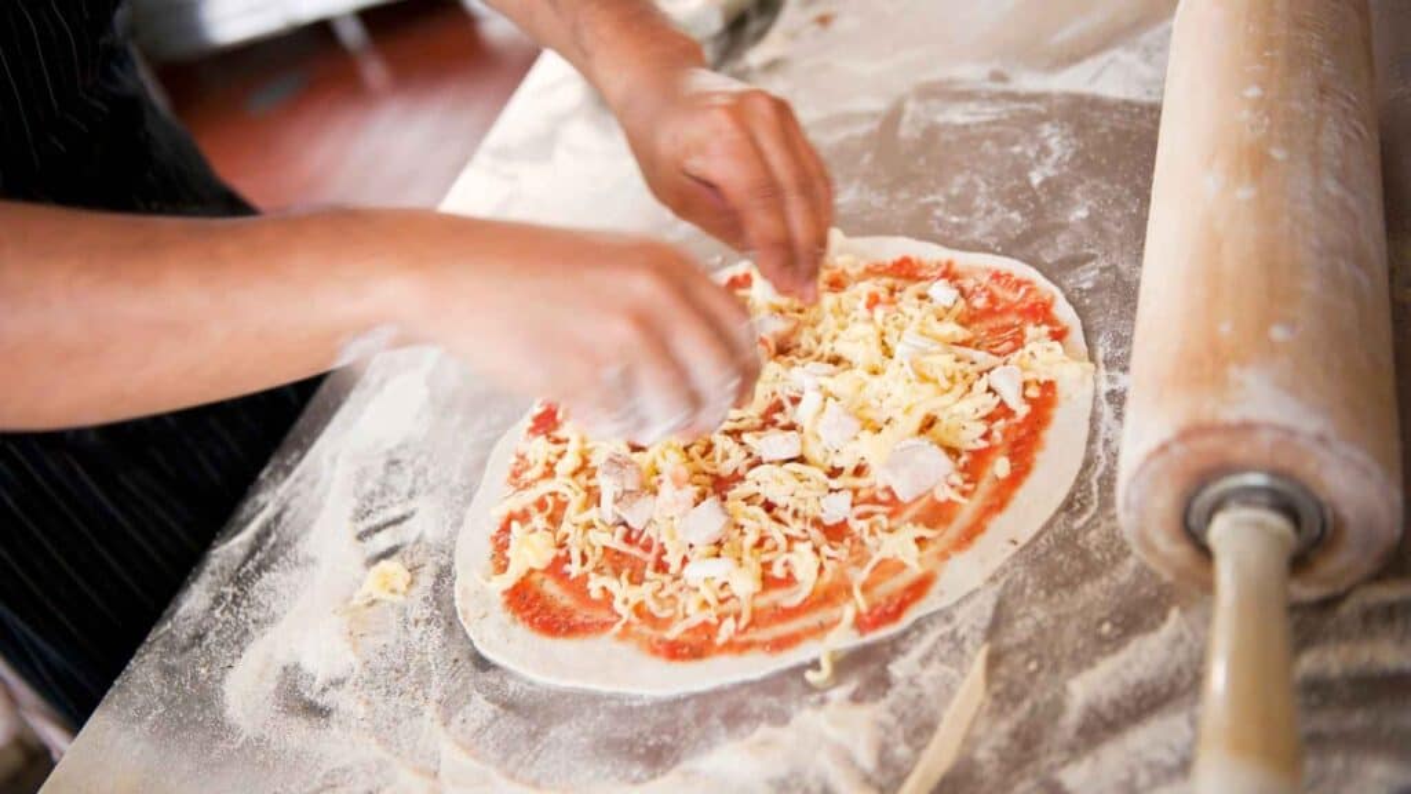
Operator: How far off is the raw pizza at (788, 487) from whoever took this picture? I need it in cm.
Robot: 68.4
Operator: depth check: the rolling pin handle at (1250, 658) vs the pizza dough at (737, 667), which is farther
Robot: pizza dough
